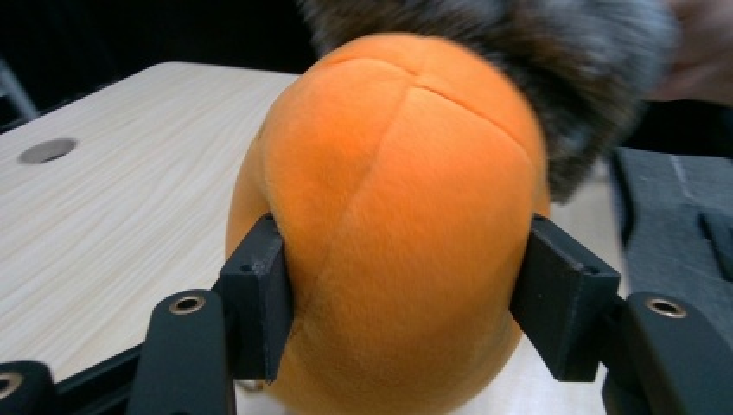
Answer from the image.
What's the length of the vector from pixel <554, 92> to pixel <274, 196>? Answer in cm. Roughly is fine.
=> Around 10cm.
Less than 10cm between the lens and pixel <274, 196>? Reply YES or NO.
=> YES.
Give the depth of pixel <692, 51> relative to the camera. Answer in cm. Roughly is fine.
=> Approximately 18cm.
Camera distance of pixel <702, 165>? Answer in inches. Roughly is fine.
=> Somewhere near 56in.
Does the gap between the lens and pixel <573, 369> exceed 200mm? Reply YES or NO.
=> NO.
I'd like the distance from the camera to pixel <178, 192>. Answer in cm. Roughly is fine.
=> 31cm from the camera.
